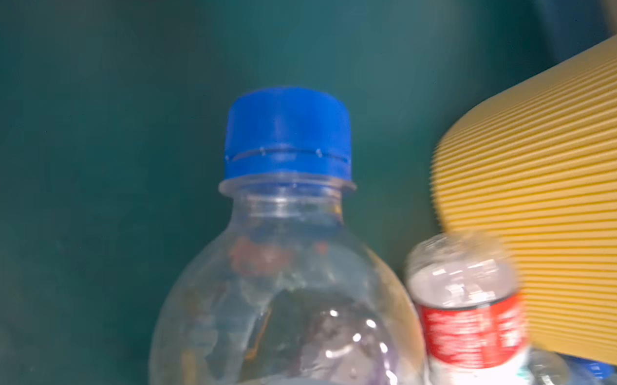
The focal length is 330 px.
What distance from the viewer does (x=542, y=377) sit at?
23.3 centimetres

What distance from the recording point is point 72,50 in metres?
0.141

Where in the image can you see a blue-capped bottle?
[287, 317]

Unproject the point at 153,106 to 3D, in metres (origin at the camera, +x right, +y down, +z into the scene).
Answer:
(-0.075, -0.037, 0.156)

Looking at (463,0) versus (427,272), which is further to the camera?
(463,0)

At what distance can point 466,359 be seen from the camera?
0.613 ft

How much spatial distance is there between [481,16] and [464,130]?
5.98 inches

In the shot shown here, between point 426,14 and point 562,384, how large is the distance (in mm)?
288

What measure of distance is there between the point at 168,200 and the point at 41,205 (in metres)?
0.049

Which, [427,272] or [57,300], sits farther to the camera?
[427,272]

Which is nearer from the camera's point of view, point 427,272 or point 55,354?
point 55,354

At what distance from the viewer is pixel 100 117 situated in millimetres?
142

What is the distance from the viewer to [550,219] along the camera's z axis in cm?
22.1

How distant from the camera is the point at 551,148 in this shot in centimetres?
21.6

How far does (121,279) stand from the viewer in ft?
0.440

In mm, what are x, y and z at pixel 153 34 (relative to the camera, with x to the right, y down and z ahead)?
(-76, -70, 163)

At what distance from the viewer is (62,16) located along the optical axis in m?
0.141

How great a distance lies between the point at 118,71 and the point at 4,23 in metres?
0.041
